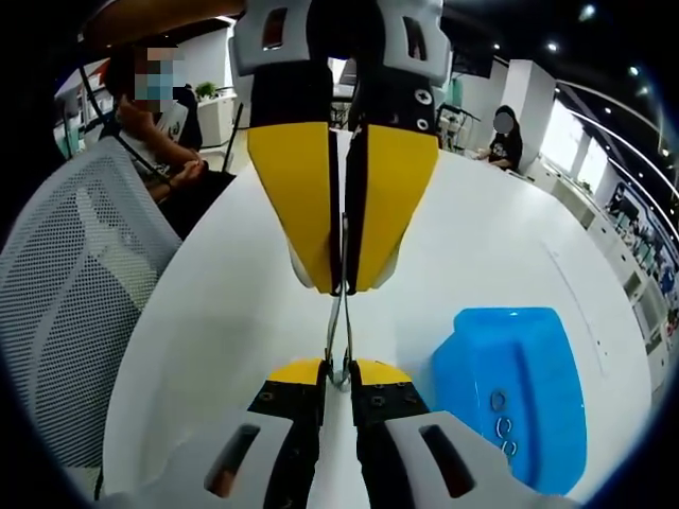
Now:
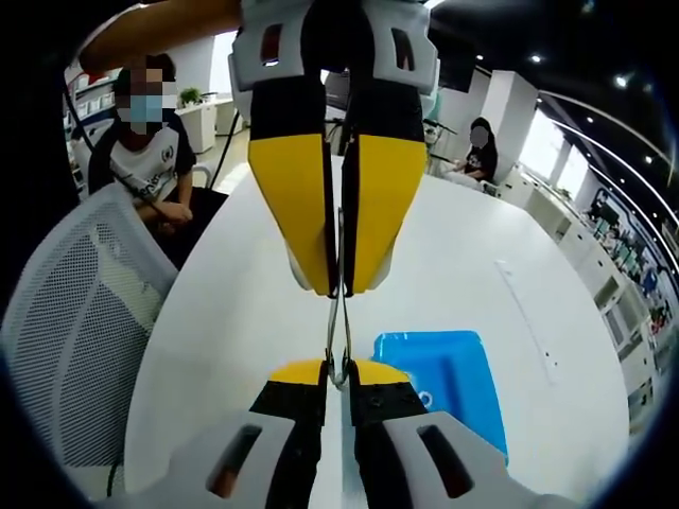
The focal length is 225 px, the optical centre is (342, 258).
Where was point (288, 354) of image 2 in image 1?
[321, 343]
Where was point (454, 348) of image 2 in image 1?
[530, 327]
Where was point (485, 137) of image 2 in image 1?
[510, 124]
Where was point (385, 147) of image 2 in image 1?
moved
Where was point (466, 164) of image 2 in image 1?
[490, 153]
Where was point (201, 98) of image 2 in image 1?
[216, 92]
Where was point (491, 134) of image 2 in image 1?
[515, 121]
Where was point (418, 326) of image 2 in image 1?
[481, 305]
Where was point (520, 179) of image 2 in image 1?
[543, 170]
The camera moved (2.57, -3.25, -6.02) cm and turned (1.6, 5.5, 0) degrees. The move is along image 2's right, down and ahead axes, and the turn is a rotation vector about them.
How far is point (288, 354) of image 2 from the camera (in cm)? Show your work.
Match in image 1: (321, 343)
Lens distortion: too large to triangulate
Depth ≈ 21.0 cm
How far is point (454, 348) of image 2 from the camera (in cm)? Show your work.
Match in image 1: (530, 327)
Lens distortion: too large to triangulate
Depth ≈ 21.8 cm
